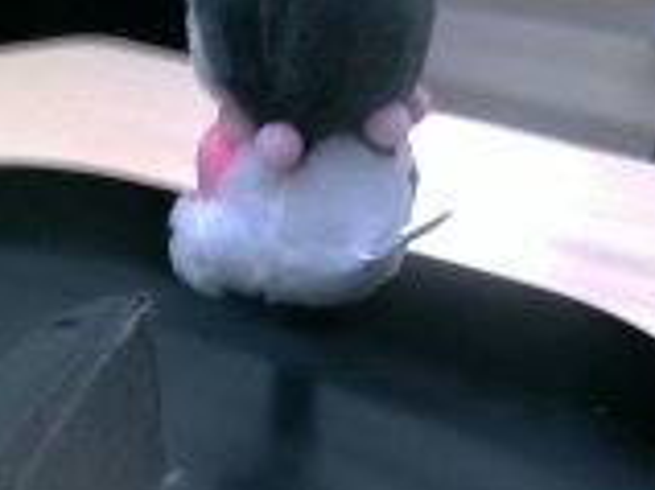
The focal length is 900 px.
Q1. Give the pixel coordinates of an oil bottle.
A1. not in frame

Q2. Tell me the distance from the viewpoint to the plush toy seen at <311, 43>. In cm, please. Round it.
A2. 19

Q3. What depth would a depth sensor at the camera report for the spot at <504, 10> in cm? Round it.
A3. 148

